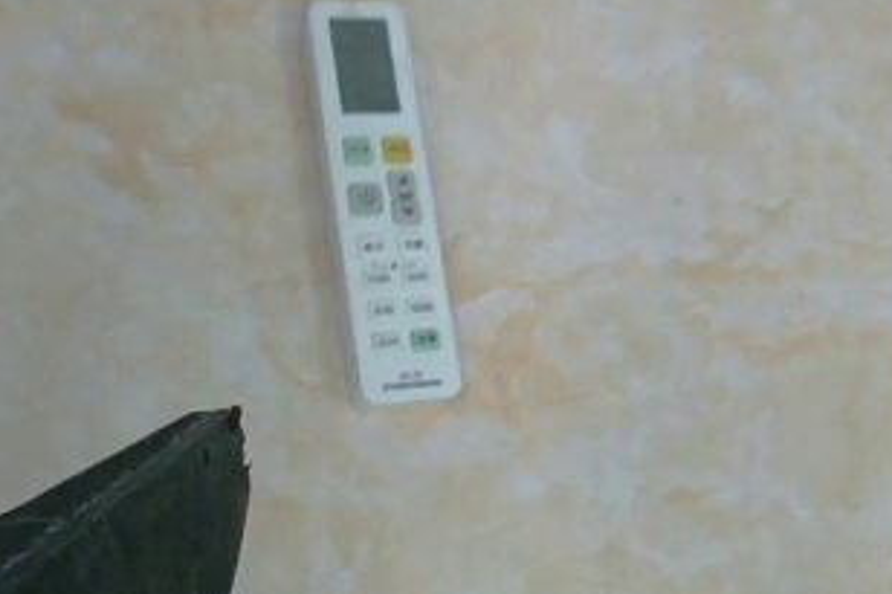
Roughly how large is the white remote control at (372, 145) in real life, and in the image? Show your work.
True size ≈ 14.9 cm
Edges: (351, 2), (412, 401)
Size in the image = √((412 - 351)² + (401 - 2)²) = 404 px
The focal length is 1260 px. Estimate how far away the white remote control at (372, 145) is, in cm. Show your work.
Depth = focal length · true size / size in the image = 1260 · 14.9 / 404 = 46.5 cm
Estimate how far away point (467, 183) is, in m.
0.476
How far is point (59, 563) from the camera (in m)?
0.101
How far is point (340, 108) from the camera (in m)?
0.448
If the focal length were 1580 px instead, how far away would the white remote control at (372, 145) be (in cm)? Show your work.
Depth = focal length · true size / size in the image = 1580 · 14.9 / 404 = 58.3 cm
